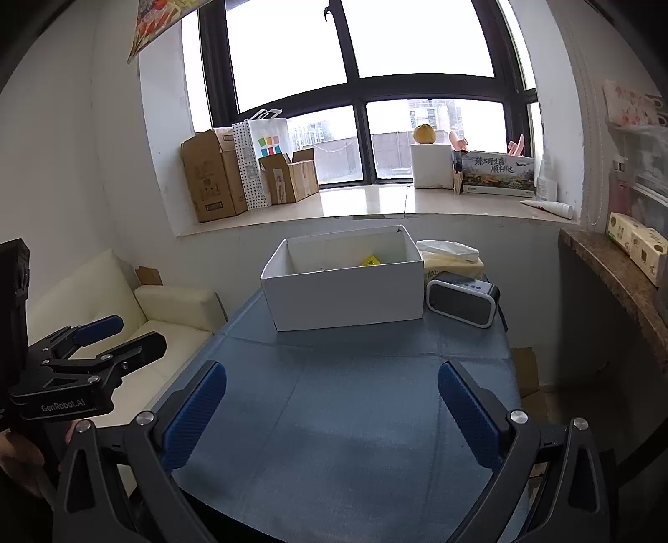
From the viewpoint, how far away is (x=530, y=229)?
0.52 meters

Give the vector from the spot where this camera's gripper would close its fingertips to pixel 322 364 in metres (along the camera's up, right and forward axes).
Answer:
(-0.087, -0.012, 0.277)

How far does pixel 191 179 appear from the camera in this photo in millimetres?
944

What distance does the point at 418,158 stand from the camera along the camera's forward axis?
2.780 ft

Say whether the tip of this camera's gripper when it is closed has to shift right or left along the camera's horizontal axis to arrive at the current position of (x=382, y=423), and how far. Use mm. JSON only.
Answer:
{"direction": "right", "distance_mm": 67}

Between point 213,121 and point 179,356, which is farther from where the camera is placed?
point 213,121

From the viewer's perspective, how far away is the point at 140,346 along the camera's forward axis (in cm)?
12.8

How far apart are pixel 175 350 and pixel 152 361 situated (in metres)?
0.94

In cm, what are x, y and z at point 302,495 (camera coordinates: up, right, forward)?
(-23.6, -3.1, 22.1)

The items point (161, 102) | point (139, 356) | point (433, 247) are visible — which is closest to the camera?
point (139, 356)

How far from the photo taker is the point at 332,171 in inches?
46.48

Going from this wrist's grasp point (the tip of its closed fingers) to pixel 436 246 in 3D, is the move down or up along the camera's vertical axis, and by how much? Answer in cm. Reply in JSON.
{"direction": "up", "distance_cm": 11.9}

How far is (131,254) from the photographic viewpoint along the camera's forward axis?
1.11 meters

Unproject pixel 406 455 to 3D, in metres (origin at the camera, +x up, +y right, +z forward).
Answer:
(-0.196, 0.091, 0.247)

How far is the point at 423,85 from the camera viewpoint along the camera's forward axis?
31.40 inches

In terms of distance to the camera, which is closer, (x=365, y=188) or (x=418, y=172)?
(x=418, y=172)

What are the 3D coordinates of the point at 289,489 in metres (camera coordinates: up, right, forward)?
(-0.233, -0.046, 0.229)

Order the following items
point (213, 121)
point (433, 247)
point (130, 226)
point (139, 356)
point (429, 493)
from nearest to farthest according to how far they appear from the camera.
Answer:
point (139, 356) → point (429, 493) → point (433, 247) → point (130, 226) → point (213, 121)

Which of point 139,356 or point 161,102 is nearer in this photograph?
point 139,356

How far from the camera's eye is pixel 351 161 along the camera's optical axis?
112.7 centimetres

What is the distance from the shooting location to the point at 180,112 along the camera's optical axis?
817 millimetres

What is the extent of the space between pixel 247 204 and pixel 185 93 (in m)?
0.69

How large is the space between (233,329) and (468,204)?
72.6 cm

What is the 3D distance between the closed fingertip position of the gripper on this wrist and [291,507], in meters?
0.23

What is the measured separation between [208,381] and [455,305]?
434 millimetres

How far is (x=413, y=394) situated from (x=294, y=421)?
169mm

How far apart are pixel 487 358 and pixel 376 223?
17.70 inches
